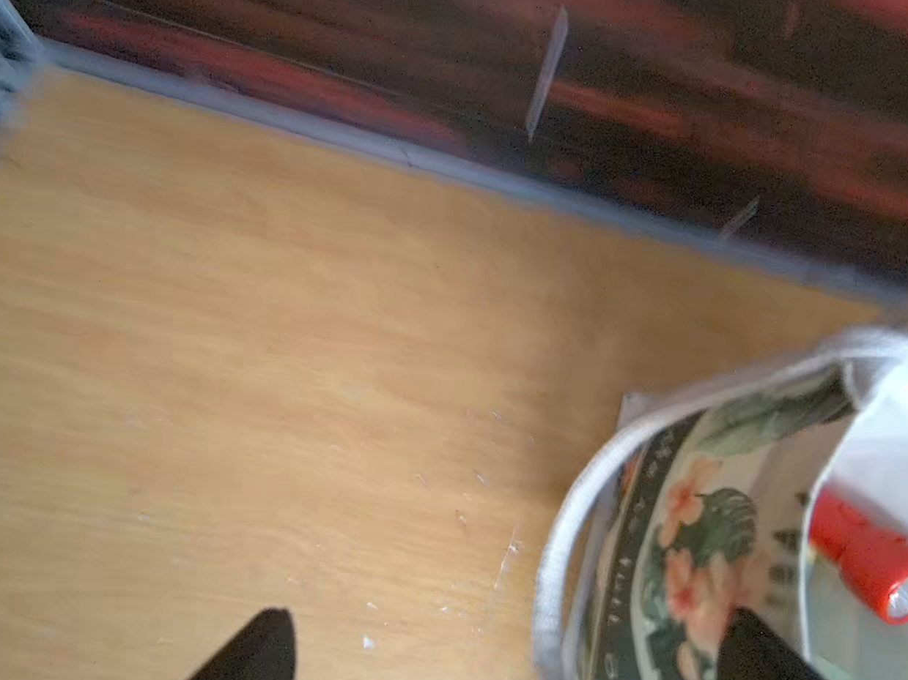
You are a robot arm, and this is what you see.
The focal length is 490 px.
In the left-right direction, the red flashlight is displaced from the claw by 8.9 inches to the right.
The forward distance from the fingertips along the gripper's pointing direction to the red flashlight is 5.7 inches.
